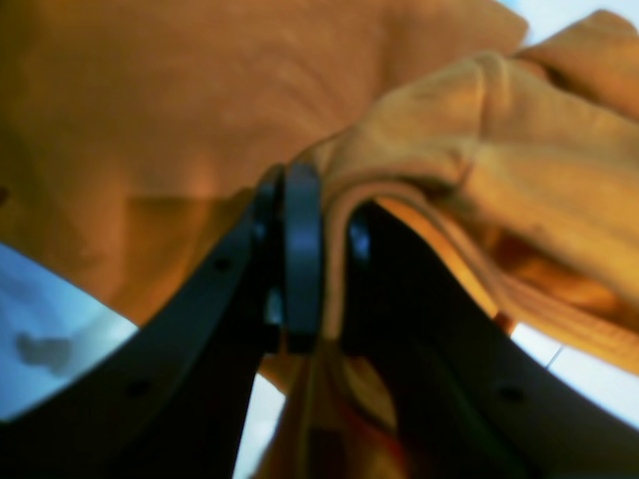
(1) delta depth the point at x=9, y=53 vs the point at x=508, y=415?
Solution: about 11.7 centimetres
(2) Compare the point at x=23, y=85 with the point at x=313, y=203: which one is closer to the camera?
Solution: the point at x=313, y=203
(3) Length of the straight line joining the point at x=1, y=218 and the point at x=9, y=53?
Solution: about 6.6 centimetres
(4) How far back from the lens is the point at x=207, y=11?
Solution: about 17.4 centimetres
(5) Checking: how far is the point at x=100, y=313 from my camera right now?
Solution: about 20.3 centimetres
